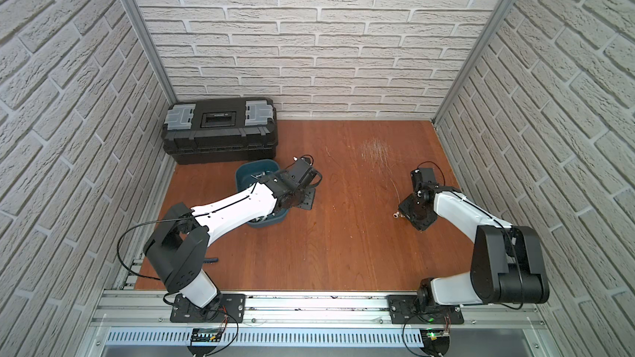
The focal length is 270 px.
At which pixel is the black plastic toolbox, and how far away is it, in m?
(215, 130), 0.948 m
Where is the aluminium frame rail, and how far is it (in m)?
(266, 309), 0.769 m
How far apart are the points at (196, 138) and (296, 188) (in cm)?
47.2
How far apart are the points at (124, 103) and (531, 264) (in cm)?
107.8
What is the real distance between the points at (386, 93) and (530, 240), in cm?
80.9
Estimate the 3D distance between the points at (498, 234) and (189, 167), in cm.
98.2
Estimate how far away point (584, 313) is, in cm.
63.2
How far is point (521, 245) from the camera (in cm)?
47.6
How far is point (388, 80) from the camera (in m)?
1.118
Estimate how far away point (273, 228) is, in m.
0.907
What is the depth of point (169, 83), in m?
1.098
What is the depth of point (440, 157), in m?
1.105
